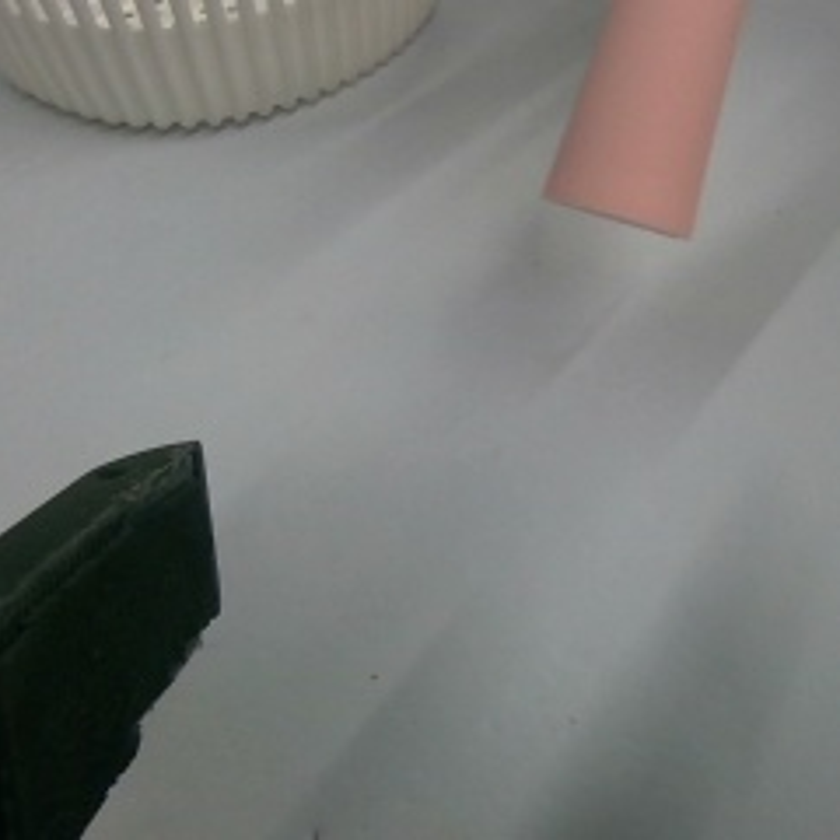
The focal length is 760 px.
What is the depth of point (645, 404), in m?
0.174
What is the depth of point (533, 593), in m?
0.145
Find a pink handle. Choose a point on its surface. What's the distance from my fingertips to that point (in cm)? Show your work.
Where the fingertips would meet: at (579, 470), depth ≈ 11.4 cm
Pink handle: at (649, 106), depth ≈ 14.9 cm
Ahead = object depth - fingertip depth = 14.9 - 11.4 = 3.5 cm
Right of the fingertips ≈ 1.7 cm
Down from the fingertips ≈ -6.9 cm
Straight-line distance = √(ahead² + right² + down²) = √(3.5² + 1.7² + (-6.9)²) = 7.9 cm
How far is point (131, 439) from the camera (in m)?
0.159
